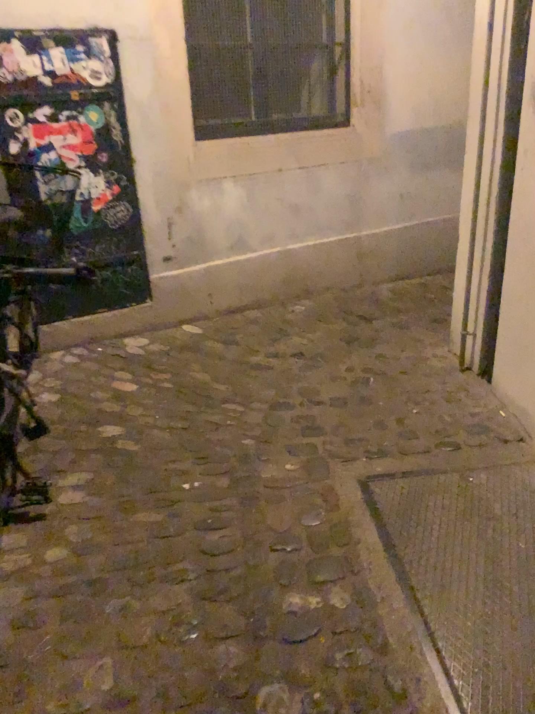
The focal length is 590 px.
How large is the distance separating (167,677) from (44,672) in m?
0.29

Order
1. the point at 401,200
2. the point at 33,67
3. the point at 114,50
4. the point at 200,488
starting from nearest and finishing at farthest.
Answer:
the point at 200,488 < the point at 33,67 < the point at 114,50 < the point at 401,200

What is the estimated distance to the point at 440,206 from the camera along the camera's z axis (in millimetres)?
4113

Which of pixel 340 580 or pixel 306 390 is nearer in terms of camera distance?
pixel 340 580

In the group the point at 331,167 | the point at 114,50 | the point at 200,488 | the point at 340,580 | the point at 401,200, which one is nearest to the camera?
the point at 340,580

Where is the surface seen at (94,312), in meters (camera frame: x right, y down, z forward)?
(-0.87, -0.19, 2.97)

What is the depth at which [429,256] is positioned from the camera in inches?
165

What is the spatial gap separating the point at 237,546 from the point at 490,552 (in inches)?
28.4

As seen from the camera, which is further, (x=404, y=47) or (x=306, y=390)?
(x=404, y=47)

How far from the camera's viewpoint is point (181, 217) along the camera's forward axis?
3.08 m

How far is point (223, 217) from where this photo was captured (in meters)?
3.22

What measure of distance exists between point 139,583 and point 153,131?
83.4 inches

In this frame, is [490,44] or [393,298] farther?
[393,298]

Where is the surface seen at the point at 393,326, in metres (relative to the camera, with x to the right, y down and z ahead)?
(0.69, -0.12, 3.18)

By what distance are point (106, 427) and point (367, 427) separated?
102 cm

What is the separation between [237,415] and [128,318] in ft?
3.33

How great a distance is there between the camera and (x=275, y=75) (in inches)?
128

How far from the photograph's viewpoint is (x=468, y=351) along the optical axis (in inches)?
99.3

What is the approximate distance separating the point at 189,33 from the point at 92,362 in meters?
1.70

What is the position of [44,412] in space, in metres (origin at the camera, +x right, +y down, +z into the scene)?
(-0.90, 0.26, 2.39)

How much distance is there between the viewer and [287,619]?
4.94ft

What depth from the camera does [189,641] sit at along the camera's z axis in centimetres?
146

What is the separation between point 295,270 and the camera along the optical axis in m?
3.57
